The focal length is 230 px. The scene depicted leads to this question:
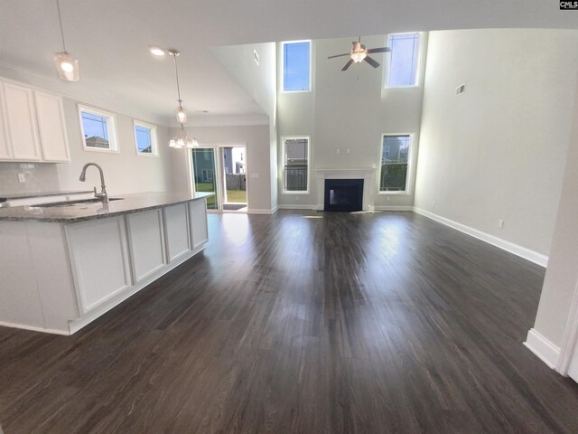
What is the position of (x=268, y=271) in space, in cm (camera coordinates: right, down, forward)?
(-26, 70, 299)

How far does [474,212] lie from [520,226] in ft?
3.67

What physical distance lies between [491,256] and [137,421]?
14.7 ft

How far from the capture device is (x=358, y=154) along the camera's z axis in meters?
7.55

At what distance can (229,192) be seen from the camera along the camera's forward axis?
11.0 metres

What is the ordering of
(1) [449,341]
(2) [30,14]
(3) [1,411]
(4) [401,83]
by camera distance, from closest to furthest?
(3) [1,411], (1) [449,341], (2) [30,14], (4) [401,83]

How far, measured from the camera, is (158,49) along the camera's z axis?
290 centimetres

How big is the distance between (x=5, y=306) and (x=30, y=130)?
275 centimetres

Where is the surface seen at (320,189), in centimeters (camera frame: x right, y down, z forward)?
(103, -91, 769)

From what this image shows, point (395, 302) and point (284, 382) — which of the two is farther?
point (395, 302)

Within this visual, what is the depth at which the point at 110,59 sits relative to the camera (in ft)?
10.6

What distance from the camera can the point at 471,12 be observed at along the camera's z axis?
2.04 m

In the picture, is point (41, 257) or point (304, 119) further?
point (304, 119)

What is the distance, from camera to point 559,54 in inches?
116

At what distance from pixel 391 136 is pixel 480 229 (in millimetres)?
4341

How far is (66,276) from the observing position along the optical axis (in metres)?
1.78

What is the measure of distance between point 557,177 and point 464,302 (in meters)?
2.23

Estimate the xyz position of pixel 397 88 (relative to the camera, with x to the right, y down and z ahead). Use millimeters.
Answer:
(3402, -4023, 7277)

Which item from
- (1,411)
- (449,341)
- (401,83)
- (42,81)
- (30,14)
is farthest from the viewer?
(401,83)

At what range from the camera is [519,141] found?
3.51 metres

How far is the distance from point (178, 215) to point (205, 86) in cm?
259

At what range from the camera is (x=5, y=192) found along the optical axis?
3340 millimetres

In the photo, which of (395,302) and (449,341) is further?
(395,302)
